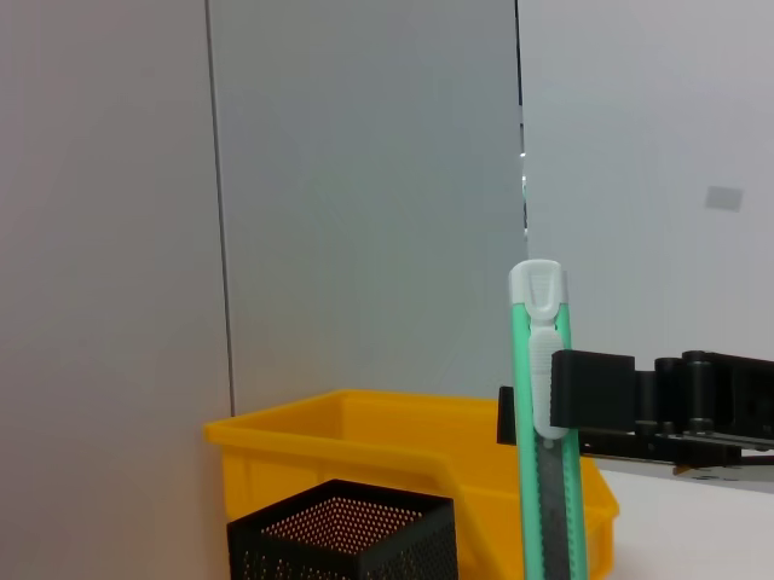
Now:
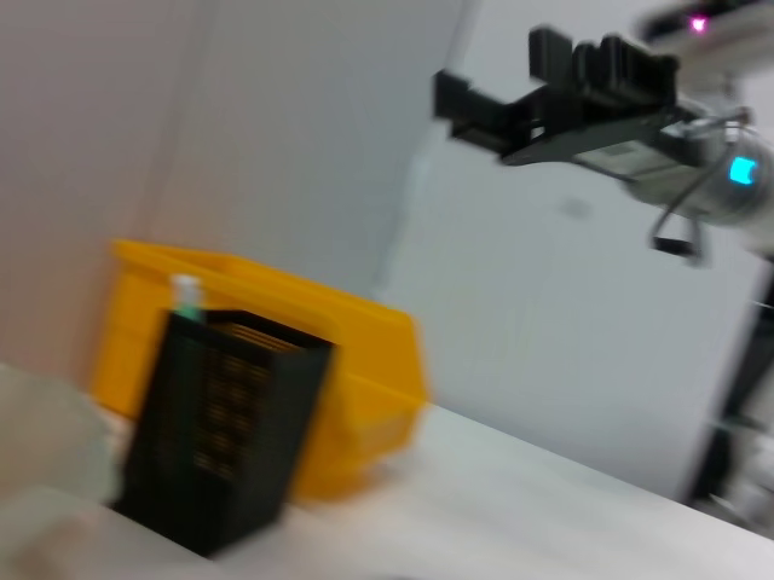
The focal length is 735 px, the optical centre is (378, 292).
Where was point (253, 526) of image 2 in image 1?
out of view
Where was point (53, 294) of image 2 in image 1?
[157, 505]
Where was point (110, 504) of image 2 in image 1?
out of view
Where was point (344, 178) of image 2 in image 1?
[446, 259]
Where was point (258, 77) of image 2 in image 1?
[309, 198]
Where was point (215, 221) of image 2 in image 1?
[314, 361]
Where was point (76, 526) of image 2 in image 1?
out of view
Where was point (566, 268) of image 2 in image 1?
[744, 270]
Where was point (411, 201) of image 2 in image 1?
[535, 252]
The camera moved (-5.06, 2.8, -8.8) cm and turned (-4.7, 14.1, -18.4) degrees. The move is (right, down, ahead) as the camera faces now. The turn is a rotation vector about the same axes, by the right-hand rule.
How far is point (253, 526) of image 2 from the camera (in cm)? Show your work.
Same point in image 1: out of view, so can't triangulate
Depth ≈ 39.2 cm
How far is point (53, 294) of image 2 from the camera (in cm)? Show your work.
Same point in image 1: (157, 505)
Lens distortion: small
Without the rotation = (157, 505) rotated by (4.7, -14.1, 18.4) degrees = (-107, 345)
Disparity in x = -107 - 53 = -160 px
Pixels from centre = -107 - 378 = -485 px
Depth = (focal length * move right - pixels from centre * move ahead) / disparity = (735 * (-5.06) - (-485) * (-8.8)) / (-160) = (-3719.1 - 4268) / (-160) = -7987.1 / (-160) = 49.9 cm
